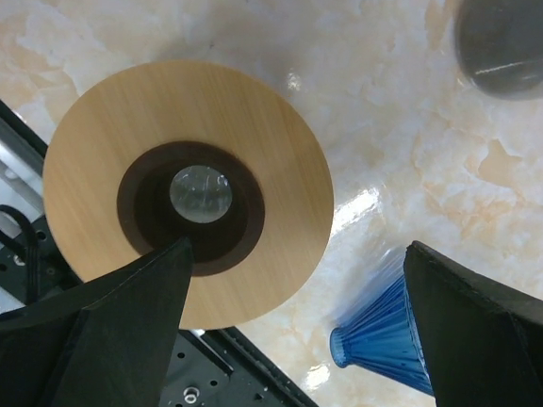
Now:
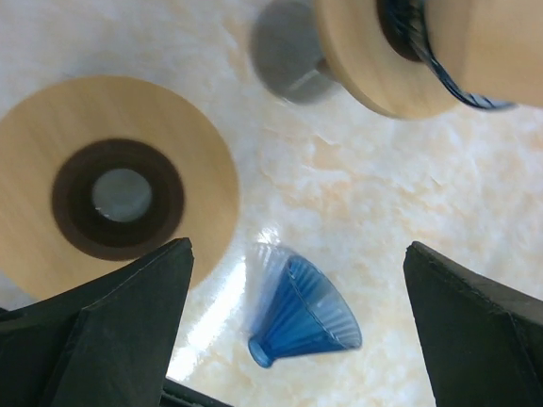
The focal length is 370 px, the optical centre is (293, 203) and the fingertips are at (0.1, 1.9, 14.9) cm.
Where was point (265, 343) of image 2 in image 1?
[347, 340]
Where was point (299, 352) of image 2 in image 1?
[380, 370]
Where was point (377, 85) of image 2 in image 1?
out of view
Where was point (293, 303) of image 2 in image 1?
[395, 313]
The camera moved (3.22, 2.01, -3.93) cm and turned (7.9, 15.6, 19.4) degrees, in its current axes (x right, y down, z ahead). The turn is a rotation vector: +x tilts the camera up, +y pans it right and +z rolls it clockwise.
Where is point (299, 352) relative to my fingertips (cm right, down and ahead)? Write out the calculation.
In image 1: (380, 370)
Lens distortion: small
With the camera's turn undone = (380, 370) rotated by (-7.9, -15.6, -19.4) degrees = (342, 402)
Shift in y = 402 - 352 = 50 px
Pixels from centre = 402 - 203 = 199 px
Depth = (focal length · move down - pixels from centre · move ahead) / shift = (370 · 2.01 - 199 · (-3.93)) / 50 = (743.7 - (-782.07)) / 50 = 1525.77 / 50 = 30.5 cm
Right of the camera ≈ 0.5 cm
Down from the camera ≈ 12.5 cm
From the fingertips = (right, down, depth) - fingertips = (0.5, 12.5, 30.5) - (0.1, 1.9, 14.9) = (0.4, 10.6, 15.6) cm
Is that point where the fingertips would close? no
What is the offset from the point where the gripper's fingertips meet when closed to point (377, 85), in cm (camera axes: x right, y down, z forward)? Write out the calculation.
In image 1: out of view, so can't triangulate
Depth ≈ 19.0 cm
Right of the camera = (x - centre x) · depth / focal length = (377 - 293) · 19.0 / 370 = 4.3 cm
Down from the camera = (y - centre y) · depth / focal length = (85 - 203) · 19.0 / 370 = -6.1 cm
From the fingertips = (right, down, depth) - fingertips = (4.3, -6.1, 19.0) - (0.1, 1.9, 14.9) = (4.2, -8.0, 4.1) cm
Is that point where the fingertips would close? no
